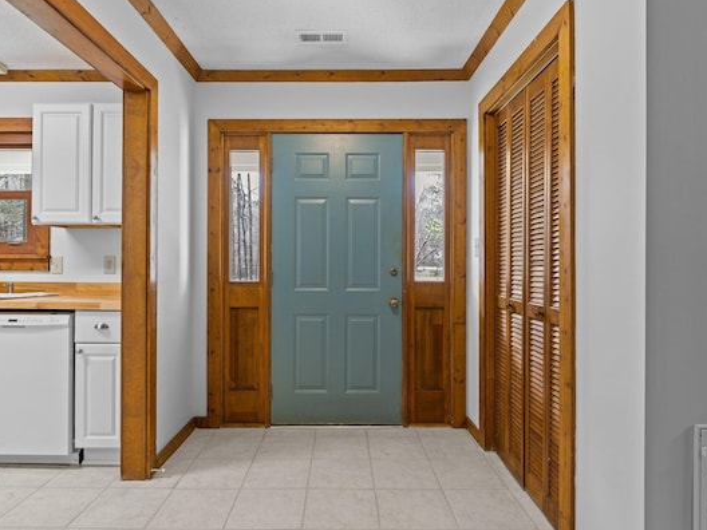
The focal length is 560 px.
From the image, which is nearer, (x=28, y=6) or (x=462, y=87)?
(x=28, y=6)

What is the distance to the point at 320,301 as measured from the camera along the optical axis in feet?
13.5

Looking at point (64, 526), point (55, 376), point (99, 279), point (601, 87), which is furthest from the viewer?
point (99, 279)

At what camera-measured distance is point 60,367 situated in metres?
3.15

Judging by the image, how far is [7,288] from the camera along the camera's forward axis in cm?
385

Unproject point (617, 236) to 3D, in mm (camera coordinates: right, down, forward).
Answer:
(851, -93, 1839)

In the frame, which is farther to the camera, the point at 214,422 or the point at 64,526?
the point at 214,422

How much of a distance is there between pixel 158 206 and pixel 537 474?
2.50 meters

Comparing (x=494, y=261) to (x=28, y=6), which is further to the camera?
(x=494, y=261)

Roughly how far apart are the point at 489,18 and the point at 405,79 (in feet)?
3.04

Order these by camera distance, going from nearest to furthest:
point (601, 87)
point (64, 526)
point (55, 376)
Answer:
point (601, 87) → point (64, 526) → point (55, 376)

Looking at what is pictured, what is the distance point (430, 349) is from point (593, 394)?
215 cm

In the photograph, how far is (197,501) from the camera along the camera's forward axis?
9.11 feet

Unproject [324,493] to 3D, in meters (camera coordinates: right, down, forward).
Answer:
(-0.15, 1.17, 2.88)

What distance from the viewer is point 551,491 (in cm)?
258

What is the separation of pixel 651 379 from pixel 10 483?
122 inches

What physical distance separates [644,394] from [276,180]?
2.98m

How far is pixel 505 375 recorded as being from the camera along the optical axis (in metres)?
3.35

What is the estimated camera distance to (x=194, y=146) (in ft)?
13.3

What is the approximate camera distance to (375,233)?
13.5ft

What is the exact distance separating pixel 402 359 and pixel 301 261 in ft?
3.35

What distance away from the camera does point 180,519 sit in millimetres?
2570

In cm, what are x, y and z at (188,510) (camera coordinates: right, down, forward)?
(-79, 117, 267)
